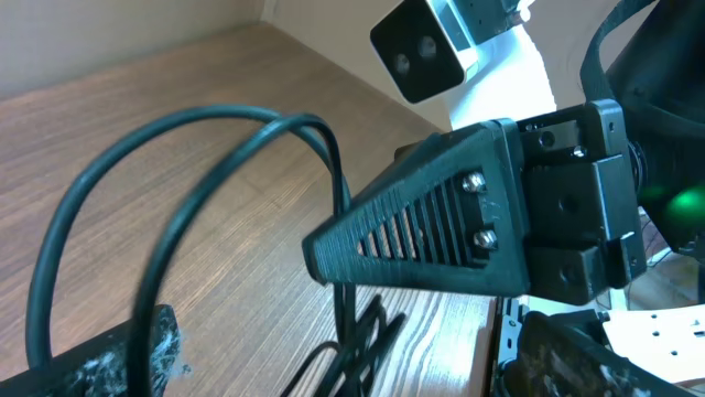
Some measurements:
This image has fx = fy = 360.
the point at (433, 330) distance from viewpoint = 48.2 centimeters
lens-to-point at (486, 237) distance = 12.7 centimeters
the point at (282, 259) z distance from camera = 46.8 centimeters
